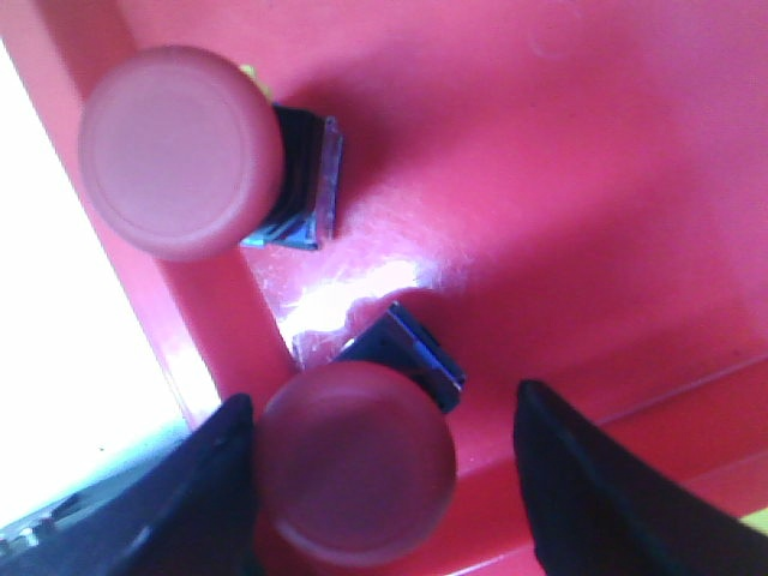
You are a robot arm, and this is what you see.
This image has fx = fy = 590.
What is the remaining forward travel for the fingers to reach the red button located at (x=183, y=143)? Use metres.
About 0.007m, forward only.
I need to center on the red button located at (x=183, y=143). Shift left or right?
The answer is left.
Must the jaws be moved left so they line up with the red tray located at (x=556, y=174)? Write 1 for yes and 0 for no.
0
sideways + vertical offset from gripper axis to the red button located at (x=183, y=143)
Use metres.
Go 0.036m left and 0.056m up.
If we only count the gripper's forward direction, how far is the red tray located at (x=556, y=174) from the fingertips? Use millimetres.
Around 70mm to go.
